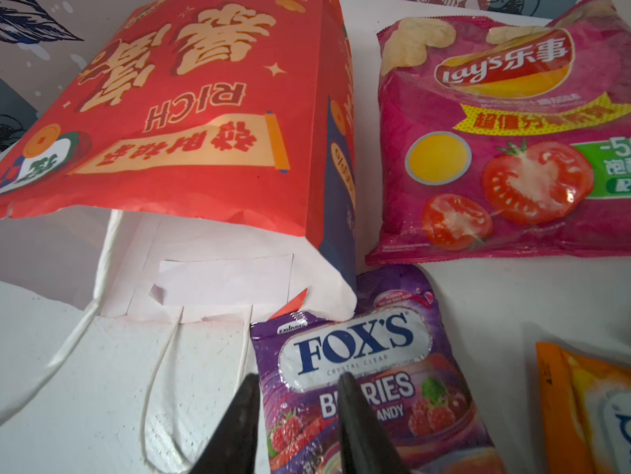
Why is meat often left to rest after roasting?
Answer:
So it keeps its juices
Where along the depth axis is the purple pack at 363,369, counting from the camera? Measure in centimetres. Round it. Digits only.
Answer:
16
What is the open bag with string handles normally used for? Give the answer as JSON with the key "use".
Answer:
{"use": "carrying items"}
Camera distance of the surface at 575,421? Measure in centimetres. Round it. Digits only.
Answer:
15
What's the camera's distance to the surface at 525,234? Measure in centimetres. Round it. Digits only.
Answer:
17
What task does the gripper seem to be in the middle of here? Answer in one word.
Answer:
Packing
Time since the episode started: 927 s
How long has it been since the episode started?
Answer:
It has been 927 seconds since the episode started.
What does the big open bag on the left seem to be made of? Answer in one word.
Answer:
Paper
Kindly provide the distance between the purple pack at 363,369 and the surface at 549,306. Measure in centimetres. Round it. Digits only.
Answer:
14
